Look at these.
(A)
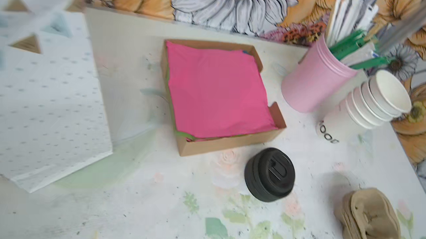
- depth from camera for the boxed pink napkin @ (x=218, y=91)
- 0.435 m
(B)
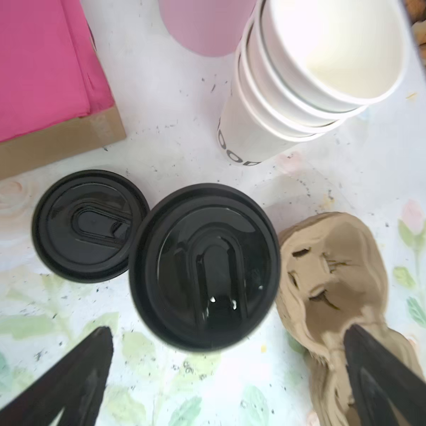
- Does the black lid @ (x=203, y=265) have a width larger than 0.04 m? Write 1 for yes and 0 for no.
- 1
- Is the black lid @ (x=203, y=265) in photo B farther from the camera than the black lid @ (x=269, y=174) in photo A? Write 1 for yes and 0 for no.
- 0
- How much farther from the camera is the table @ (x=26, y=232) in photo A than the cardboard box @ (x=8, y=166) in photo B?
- 0.082 m
